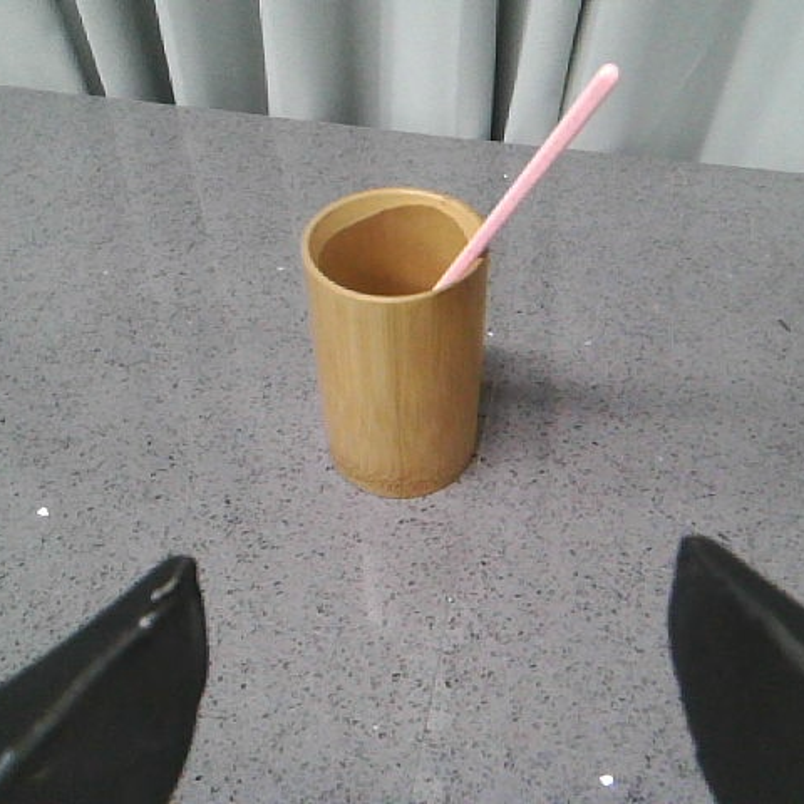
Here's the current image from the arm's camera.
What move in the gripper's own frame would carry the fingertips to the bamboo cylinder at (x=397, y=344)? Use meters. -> 0.018 meters left, 0.031 meters down, 0.219 meters forward.
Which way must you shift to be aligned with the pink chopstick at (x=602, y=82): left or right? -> Right.
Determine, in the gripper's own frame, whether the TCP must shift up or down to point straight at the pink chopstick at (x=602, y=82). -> Up.
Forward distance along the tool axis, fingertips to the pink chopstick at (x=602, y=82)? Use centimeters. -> 19.6 centimeters.
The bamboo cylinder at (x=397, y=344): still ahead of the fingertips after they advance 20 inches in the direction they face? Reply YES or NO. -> NO.
